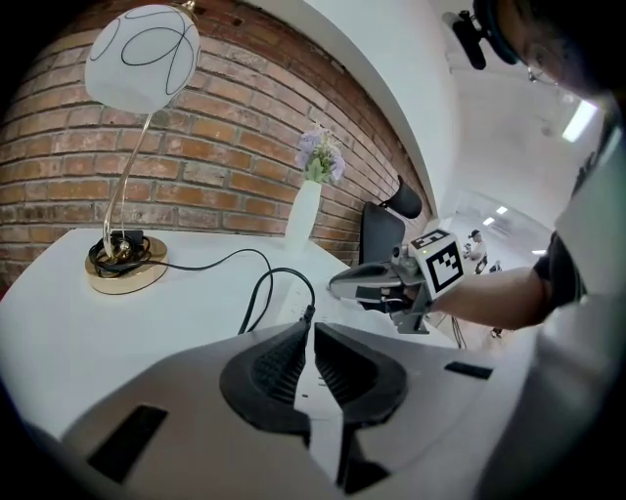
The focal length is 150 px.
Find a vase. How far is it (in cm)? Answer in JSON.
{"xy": [305, 207], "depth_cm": 38.9}
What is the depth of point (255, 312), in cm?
19.7
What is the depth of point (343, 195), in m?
0.652
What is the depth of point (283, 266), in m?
0.350
